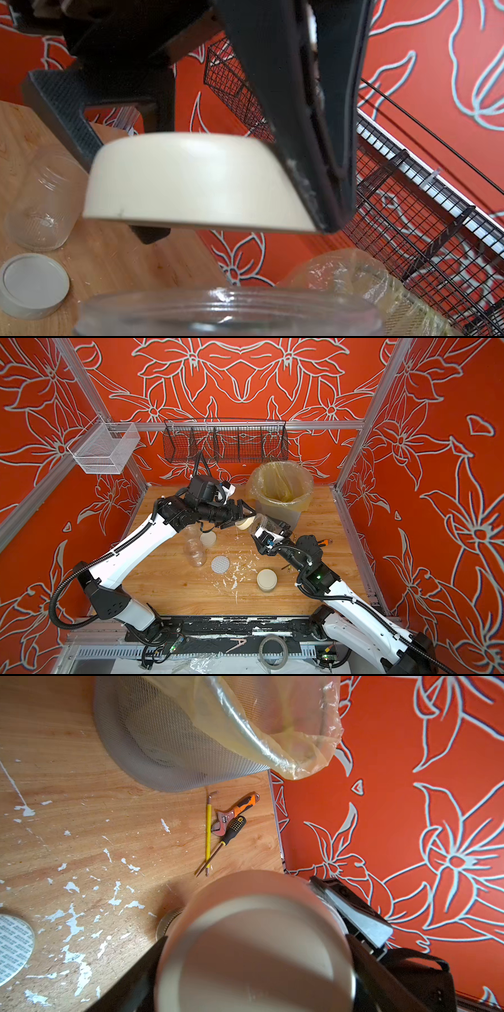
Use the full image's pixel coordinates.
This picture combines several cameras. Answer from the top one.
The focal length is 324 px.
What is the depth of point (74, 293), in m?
0.441
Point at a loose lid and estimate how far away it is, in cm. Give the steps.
Pixel: (30, 285)
Endpoints: (20, 318), (42, 254)
Apparent size = sqrt((42 - 20)^2 + (318 - 254)^2) = 68 px
Physical size ≈ 8.1 cm
Distance from the camera = focal length * physical size / apparent size = 324 * 8.1 / 68 = 38.6 cm
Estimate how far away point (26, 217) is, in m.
0.431
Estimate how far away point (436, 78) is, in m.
0.508
